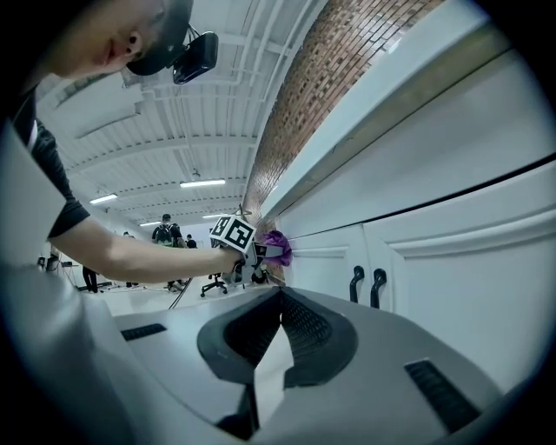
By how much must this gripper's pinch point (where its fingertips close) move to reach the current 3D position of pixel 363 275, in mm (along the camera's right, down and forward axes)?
(129, 24, 62)

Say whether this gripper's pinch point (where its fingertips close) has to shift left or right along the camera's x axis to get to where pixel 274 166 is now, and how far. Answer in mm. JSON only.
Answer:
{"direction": "left", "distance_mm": 81}

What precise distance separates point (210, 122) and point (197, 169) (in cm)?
150.9

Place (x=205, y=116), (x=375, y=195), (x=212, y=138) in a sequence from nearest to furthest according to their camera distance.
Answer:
(x=375, y=195) → (x=205, y=116) → (x=212, y=138)

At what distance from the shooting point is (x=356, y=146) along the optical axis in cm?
14.3

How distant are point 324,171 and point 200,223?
6.070 meters

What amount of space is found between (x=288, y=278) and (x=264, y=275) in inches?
82.14

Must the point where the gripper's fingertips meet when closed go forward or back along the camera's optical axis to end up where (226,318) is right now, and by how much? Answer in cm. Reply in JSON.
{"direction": "back", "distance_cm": 5.1}

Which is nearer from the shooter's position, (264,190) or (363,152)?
(363,152)

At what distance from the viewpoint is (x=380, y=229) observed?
0.465 ft

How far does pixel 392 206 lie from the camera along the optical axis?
12.5 cm

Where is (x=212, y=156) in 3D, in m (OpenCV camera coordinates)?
(-1.589, -1.579, 2.661)

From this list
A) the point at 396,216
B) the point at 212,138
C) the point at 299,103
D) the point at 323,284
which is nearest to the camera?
the point at 396,216

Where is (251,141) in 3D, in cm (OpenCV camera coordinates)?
(-60.4, -170.8, 242.4)

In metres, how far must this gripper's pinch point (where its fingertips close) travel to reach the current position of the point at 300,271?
0.273

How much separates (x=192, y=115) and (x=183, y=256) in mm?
2613

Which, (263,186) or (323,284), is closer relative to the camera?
(323,284)

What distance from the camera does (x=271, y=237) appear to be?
0.396m

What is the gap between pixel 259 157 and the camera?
88.32 inches

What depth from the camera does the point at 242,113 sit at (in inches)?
71.99

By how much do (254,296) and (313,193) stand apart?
228 millimetres

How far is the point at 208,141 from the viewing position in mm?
2114

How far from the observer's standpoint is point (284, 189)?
0.285m

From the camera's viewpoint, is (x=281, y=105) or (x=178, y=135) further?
(x=178, y=135)

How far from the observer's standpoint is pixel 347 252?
0.198 metres

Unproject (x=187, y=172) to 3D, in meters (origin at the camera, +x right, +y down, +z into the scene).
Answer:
(-2.494, -1.370, 2.946)
